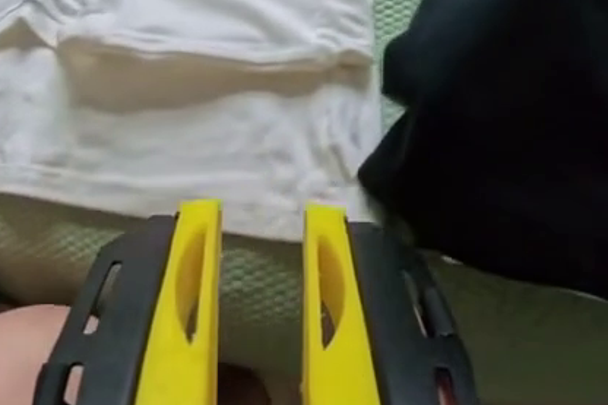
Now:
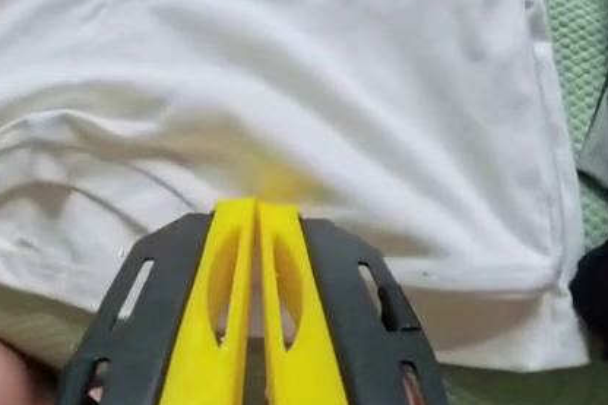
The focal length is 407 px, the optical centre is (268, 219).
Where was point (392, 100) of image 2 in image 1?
[222, 47]
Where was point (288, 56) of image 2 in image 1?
[157, 26]
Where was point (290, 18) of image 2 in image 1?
[163, 1]
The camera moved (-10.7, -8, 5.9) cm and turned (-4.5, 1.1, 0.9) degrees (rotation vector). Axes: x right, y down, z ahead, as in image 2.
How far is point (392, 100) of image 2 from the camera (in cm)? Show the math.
Same point in image 1: (222, 47)
Lens distortion: too large to triangulate
Depth by eye ≈ 20.7 cm
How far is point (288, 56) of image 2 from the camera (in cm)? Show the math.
Same point in image 1: (157, 26)
Lens distortion: too large to triangulate
Depth by eye ≈ 21.9 cm
